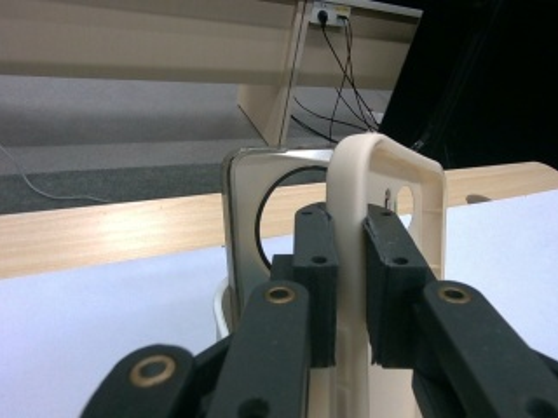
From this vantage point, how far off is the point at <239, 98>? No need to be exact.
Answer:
Roughly 2.1 metres.
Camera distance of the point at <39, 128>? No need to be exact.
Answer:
Roughly 1.7 metres.
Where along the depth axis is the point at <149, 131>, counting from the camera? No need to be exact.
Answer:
Roughly 1.8 metres.
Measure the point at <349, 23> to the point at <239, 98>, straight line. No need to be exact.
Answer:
Roughly 0.8 metres.
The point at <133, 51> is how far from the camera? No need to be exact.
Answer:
Roughly 1.4 metres.
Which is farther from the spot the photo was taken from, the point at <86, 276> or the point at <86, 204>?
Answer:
The point at <86, 204>.
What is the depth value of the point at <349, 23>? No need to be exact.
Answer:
Roughly 1.5 metres.
